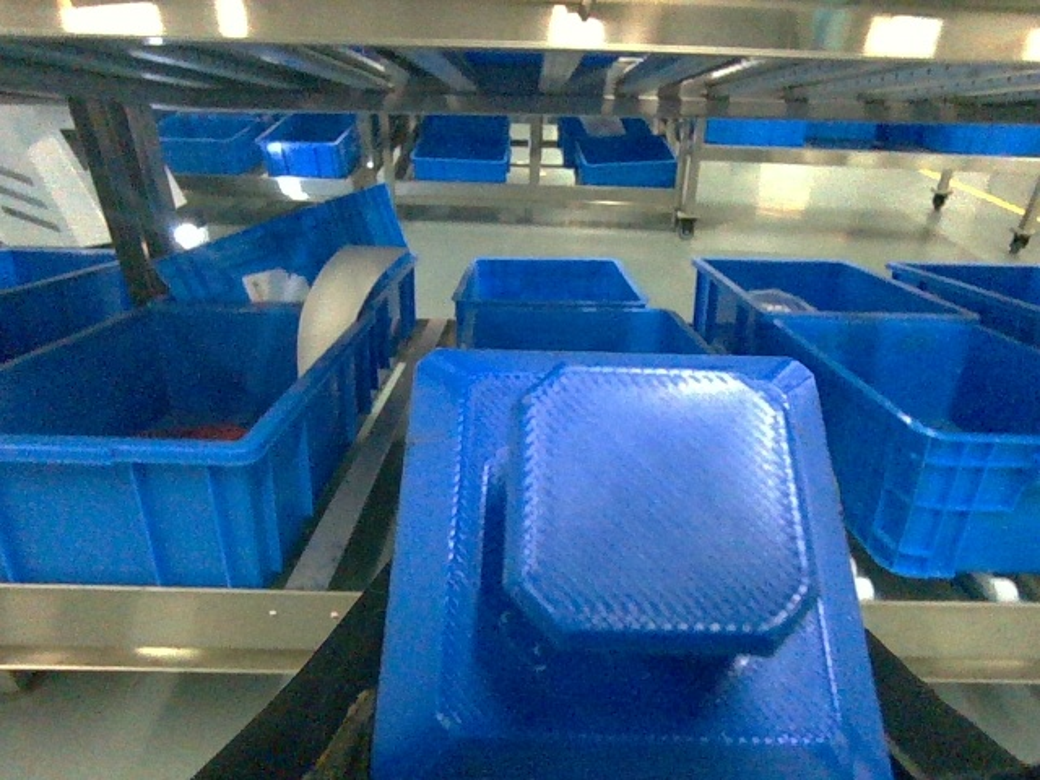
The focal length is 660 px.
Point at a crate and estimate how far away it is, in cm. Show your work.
Position in the image: (732, 312)
Edge pixels: (694, 306), (954, 306)
Apparent span = 954 - 694 = 260 px
True span ≈ 47.5 cm
Depth = focal length * true span / apparent span = 660 * 47.5 / 260 = 120.6 cm
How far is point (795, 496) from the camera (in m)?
0.064
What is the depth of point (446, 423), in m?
0.066
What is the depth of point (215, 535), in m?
0.576
